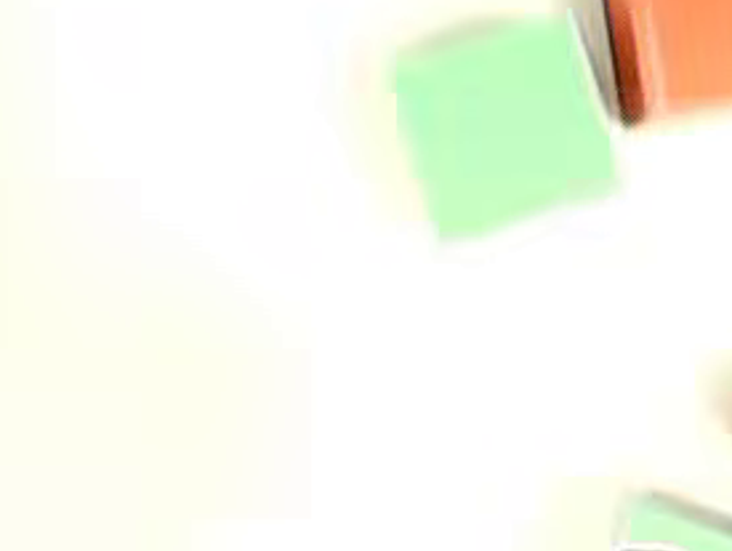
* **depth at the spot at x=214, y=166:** 19 cm
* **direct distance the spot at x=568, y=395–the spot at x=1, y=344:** 7 cm
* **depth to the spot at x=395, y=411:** 19 cm
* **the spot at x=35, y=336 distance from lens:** 19 cm
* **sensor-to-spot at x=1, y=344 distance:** 19 cm
